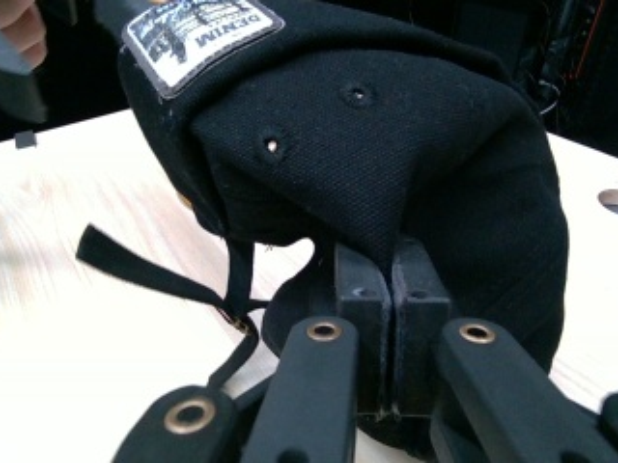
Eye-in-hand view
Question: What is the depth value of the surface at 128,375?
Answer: It's roughly 27.2 centimeters from the lens.

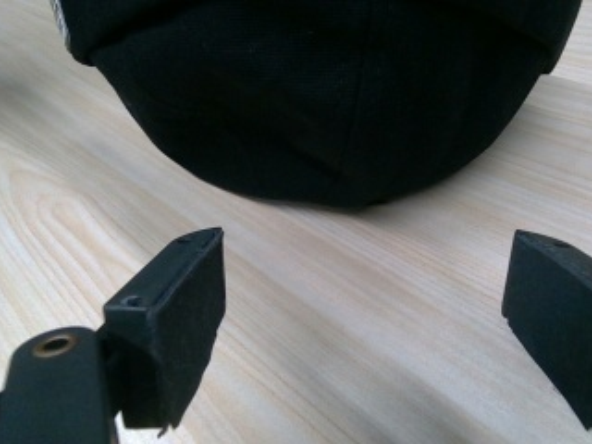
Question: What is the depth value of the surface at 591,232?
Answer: It's roughly 15.4 centimeters from the lens.

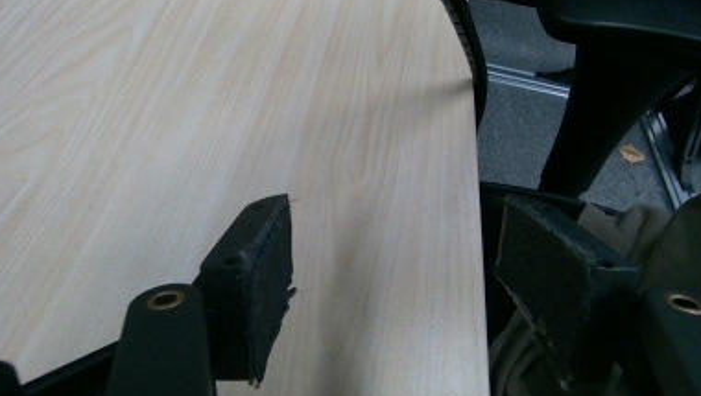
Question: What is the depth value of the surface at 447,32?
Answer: It's roughly 31.2 centimeters from the lens.

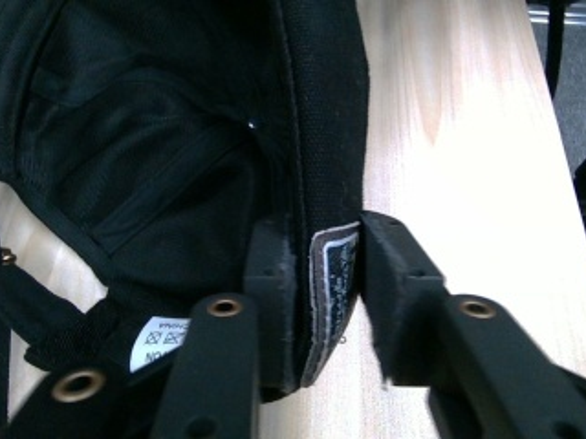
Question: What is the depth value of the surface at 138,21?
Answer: It's roughly 20.1 centimeters from the lens.

